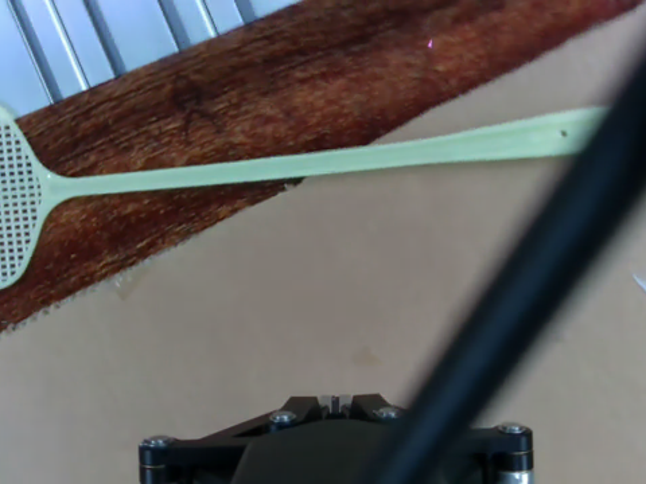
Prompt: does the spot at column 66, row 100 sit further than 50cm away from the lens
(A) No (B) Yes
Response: A

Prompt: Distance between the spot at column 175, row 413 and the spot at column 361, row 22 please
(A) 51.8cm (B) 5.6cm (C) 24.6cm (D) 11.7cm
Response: C

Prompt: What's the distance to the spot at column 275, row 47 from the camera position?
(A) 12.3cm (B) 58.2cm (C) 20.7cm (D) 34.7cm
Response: D

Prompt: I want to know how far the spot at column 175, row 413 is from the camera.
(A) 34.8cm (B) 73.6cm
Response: A

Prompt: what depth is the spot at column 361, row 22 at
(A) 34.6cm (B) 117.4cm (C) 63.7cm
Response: A

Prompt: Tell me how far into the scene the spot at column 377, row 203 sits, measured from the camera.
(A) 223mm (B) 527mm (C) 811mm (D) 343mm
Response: D

